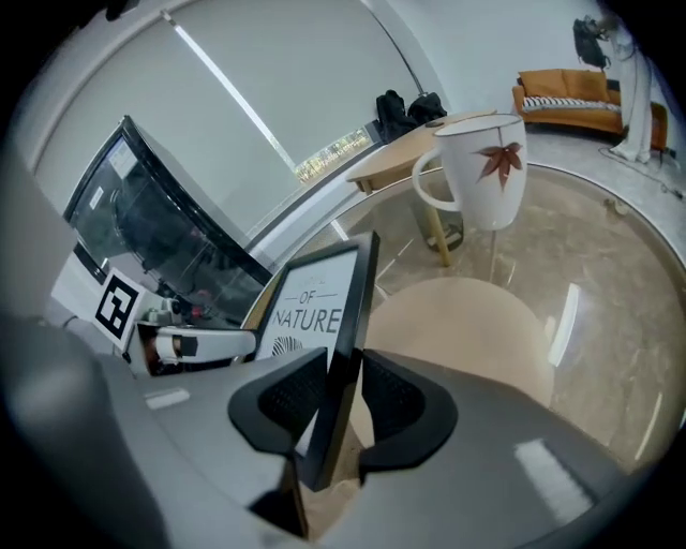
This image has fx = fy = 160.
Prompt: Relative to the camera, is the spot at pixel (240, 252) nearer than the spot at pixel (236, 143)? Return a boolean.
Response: true

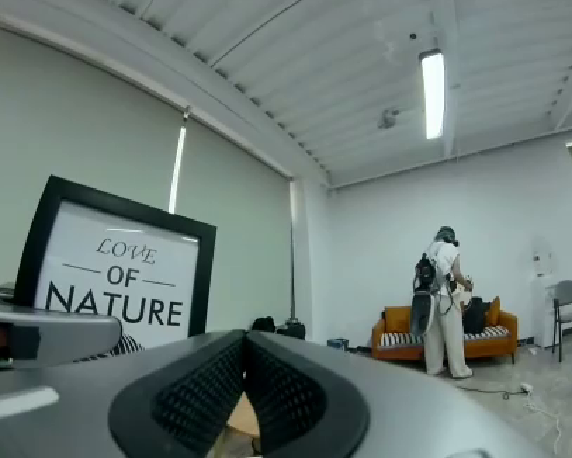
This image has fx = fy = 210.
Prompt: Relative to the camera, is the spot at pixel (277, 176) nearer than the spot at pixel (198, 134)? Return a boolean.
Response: false

